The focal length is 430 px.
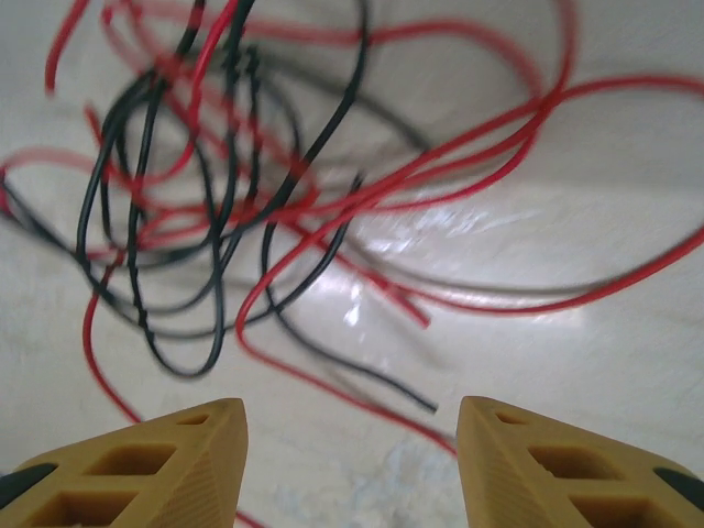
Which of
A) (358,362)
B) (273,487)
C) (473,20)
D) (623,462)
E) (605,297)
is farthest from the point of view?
(273,487)

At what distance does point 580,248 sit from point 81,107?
19.7 centimetres

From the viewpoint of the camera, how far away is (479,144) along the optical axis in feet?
0.453

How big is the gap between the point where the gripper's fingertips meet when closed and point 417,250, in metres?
0.078

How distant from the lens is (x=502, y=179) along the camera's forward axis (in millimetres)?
140

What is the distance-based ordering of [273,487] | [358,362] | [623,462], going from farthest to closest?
[273,487] → [358,362] → [623,462]

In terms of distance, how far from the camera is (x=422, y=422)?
0.620ft

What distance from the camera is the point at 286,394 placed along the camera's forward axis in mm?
205

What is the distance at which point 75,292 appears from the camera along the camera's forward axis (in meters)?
0.219

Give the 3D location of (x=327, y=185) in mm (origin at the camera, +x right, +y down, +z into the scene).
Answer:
(-8, -28, 158)

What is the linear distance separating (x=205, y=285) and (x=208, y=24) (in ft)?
0.340

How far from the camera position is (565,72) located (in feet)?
0.405

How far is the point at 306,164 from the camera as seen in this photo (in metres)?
0.155

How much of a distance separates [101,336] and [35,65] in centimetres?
13.0

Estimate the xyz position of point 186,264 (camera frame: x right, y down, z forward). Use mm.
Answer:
(-72, 1, 191)

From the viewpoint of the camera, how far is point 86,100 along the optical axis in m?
0.173

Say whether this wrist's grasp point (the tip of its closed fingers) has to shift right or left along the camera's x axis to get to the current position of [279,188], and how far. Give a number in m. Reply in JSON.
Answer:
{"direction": "left", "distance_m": 0.025}

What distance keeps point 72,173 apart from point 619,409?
0.244 m

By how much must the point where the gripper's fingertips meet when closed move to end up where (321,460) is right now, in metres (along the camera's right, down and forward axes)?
(-0.015, 0.066, 0.123)

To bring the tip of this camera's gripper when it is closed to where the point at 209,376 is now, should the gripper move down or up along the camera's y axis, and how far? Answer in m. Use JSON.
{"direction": "down", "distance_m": 0.024}

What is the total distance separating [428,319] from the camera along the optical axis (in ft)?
0.548

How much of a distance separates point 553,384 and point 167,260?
16.4cm

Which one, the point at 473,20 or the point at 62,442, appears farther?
the point at 62,442

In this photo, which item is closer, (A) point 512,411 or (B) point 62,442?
(A) point 512,411

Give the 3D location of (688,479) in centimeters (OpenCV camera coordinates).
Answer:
(4.8, 3.1, 6.1)

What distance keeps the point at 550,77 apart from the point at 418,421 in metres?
0.142

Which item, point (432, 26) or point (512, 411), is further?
point (432, 26)
